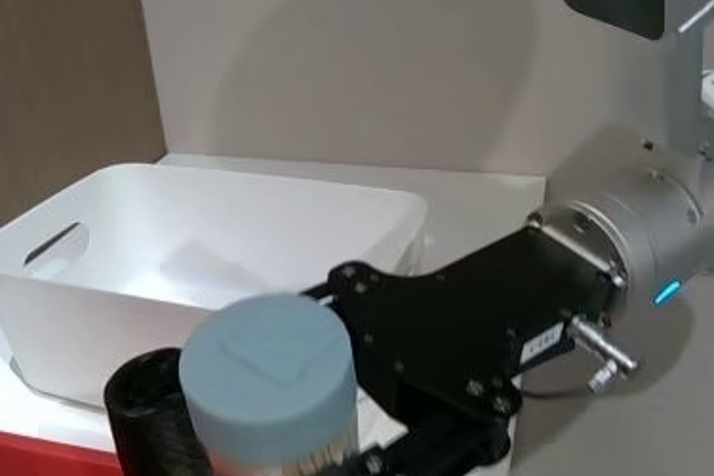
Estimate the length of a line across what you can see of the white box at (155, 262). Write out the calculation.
Physical size ≈ 27.6 cm
Opposite edges: (3, 329), (337, 184)
Apparent size = √((337 − 3)² + (329 − 184)²) = 364 px
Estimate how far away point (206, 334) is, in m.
0.21
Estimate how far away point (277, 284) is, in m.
0.68
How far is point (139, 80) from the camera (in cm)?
91.0
